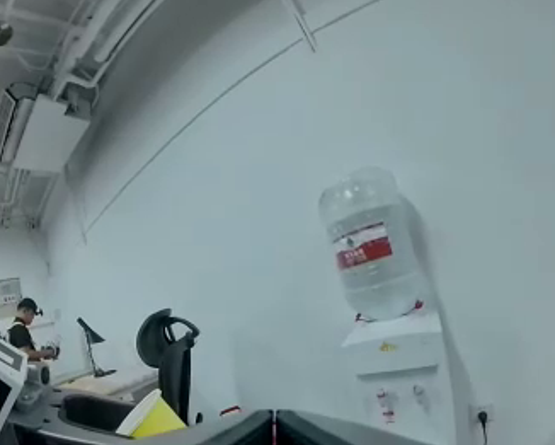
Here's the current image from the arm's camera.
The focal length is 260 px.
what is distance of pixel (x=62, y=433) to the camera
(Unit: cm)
Pixel (x=62, y=433) sits about 11.9 cm away.
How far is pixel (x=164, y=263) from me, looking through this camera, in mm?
1468 mm, roughly.
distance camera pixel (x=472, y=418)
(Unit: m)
Maybe 0.629 m.
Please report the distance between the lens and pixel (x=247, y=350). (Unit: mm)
Depth: 1134 mm.
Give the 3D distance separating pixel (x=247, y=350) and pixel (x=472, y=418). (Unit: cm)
About 101.7 cm, straight-line.
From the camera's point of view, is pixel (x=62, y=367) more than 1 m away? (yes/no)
Yes
